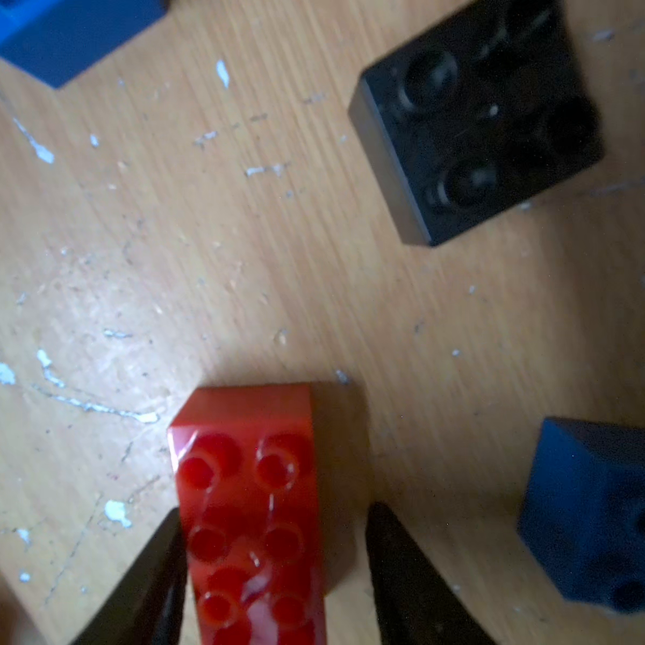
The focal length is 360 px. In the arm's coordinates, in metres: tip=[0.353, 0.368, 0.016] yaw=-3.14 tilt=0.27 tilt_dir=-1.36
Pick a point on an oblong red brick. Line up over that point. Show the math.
Oblong red brick: at (250, 479)
Spot straight below the gripper: (271, 525)
Offset right in the image: about -0.004 m
Offset up in the image: about 0.023 m
Image right, in the arm's axes = (cos(yaw), sin(yaw)) = (cos(-3.14), sin(-3.14)) = (-1.000, -0.002)
Image up, in the arm's axes = (-sin(yaw), cos(yaw)) = (0.002, -1.000)
Move = offset right * image right + offset up * image up = -0.004 * (-1.000, -0.002) + 0.023 * (0.002, -1.000) = (0.004, -0.023) m
Goal = tip + move = (0.353, 0.368) + (0.004, -0.023) = (0.357, 0.345) m
Length of the move = sqrt(0.004^2 + (-0.023)^2) = 0.023 m
Lined up already (within 0.02 m)? 0.023 >= 0.02, so no
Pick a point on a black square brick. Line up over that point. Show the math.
Black square brick: at (473, 122)
Spot straight below the gripper: (271, 525)
Offset right in the image: about 0.033 m
Offset up in the image: about 0.087 m
Image right, in the arm's axes = (cos(yaw), sin(yaw)) = (cos(-3.14), sin(-3.14)) = (-1.000, -0.002)
Image up, in the arm's axes = (-sin(yaw), cos(yaw)) = (0.002, -1.000)
Move = offset right * image right + offset up * image up = 0.033 * (-1.000, -0.002) + 0.087 * (0.002, -1.000) = (-0.033, -0.087) m
Goal = tip + move = (0.353, 0.368) + (-0.033, -0.087) = (0.320, 0.281) m
Length of the move = sqrt((-0.033)^2 + (-0.087)^2) = 0.093 m
Lined up already (within 0.02 m)? 0.093 >= 0.02, so no
